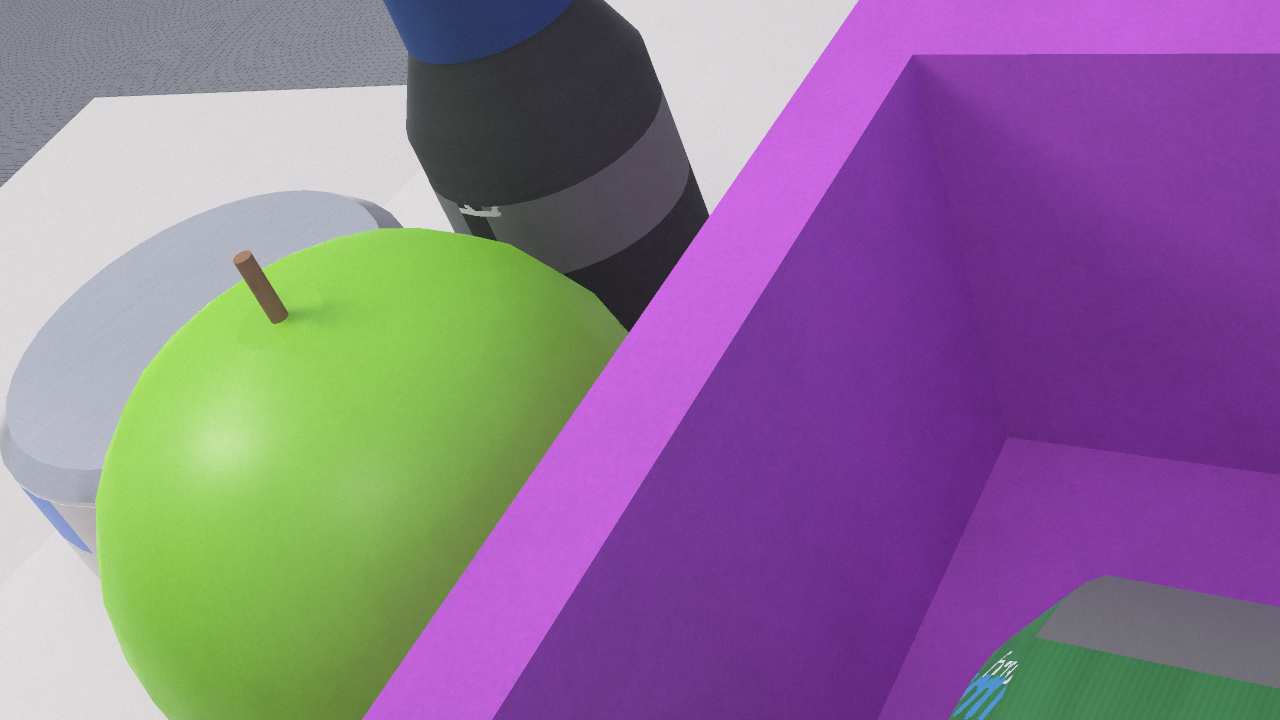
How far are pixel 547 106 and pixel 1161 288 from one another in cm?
9.5

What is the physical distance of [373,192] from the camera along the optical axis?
38.1cm

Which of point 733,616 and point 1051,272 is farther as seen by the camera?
point 1051,272

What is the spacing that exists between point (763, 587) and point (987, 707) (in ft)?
0.192

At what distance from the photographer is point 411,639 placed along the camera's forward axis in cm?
18.3

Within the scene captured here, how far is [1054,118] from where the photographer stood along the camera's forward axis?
0.649 ft

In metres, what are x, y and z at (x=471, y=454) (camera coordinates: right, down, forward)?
(-0.020, 0.011, 0.186)

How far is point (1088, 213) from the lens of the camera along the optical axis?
0.676ft

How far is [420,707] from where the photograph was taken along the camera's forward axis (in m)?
0.146

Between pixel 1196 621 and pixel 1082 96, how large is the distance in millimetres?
84

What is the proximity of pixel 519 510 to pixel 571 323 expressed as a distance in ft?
0.156

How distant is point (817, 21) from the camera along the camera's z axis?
367 millimetres

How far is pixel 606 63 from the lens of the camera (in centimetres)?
24.5

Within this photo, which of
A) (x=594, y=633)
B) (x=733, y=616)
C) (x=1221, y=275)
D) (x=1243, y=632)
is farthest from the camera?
(x=1221, y=275)

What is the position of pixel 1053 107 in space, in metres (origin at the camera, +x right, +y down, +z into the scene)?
(0.052, -0.032, 0.197)

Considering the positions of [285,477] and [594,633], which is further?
[285,477]

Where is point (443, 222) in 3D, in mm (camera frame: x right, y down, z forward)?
(-45, -32, 355)

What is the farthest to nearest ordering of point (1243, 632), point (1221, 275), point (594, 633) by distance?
1. point (1221, 275)
2. point (594, 633)
3. point (1243, 632)

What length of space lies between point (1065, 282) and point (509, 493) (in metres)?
0.085

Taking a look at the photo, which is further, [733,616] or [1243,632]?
[733,616]

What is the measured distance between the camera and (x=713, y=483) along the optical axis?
170mm

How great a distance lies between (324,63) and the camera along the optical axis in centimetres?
198.3
